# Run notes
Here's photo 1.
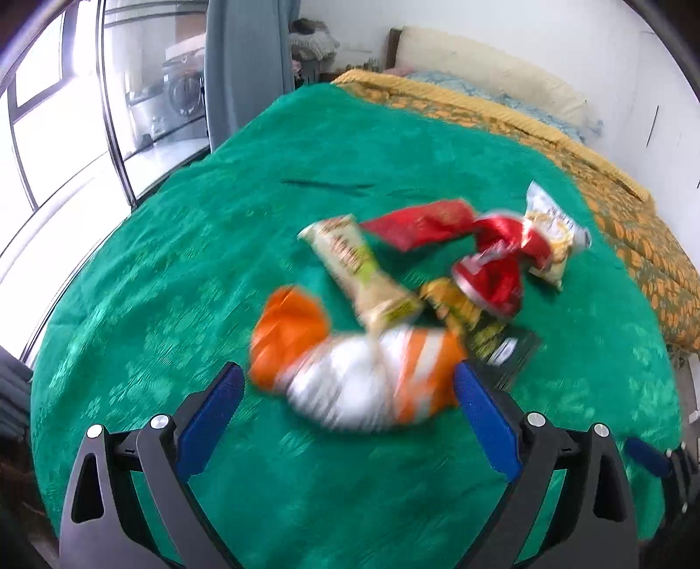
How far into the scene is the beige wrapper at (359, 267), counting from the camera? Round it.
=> around 0.15 m
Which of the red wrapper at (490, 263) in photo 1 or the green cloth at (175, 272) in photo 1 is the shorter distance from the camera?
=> the red wrapper
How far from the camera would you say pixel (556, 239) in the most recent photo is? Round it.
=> around 0.18 m
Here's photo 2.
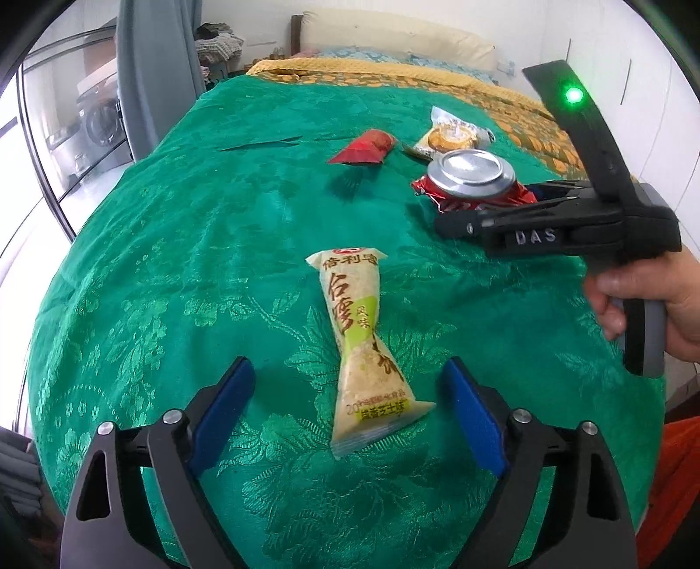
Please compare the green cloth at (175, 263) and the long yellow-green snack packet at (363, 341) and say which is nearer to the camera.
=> the long yellow-green snack packet
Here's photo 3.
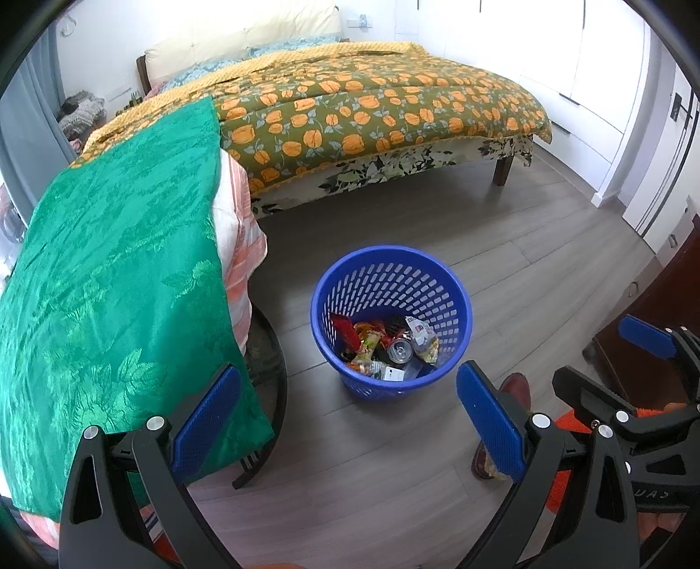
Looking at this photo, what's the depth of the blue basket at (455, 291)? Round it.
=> around 0.43 m
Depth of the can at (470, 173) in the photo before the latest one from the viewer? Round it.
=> around 0.16 m
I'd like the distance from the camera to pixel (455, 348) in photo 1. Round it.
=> around 0.11 m
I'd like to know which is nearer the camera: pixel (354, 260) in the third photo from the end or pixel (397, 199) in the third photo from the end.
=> pixel (354, 260) in the third photo from the end
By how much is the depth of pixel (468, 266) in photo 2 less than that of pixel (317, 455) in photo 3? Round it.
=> 0.34 m
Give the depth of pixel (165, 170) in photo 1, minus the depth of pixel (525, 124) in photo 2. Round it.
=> 0.65 m
